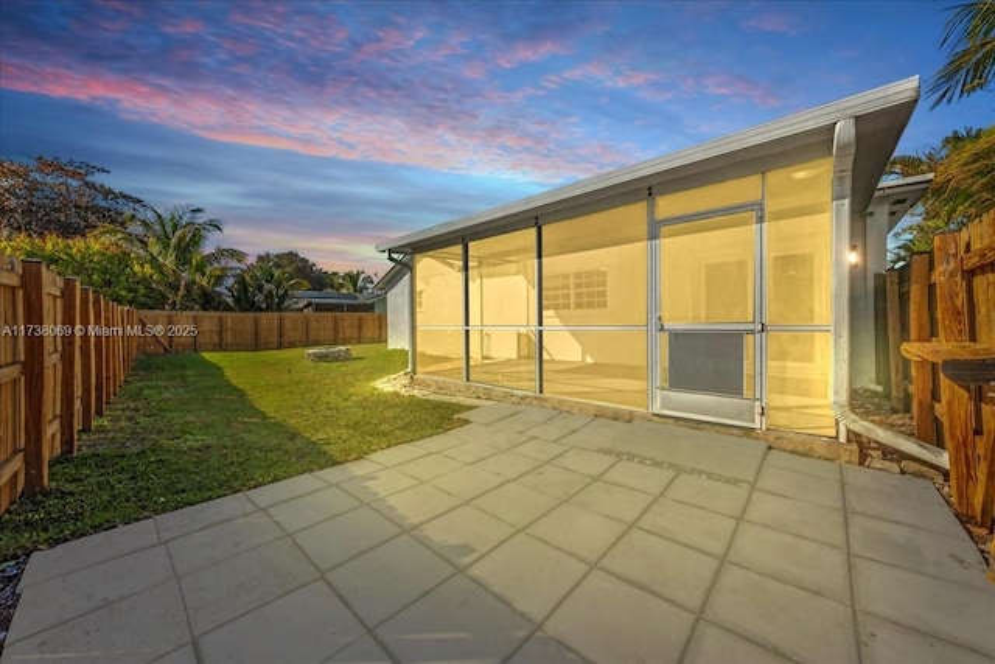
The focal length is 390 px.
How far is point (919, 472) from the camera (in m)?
2.83
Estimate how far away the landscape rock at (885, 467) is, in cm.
298.2
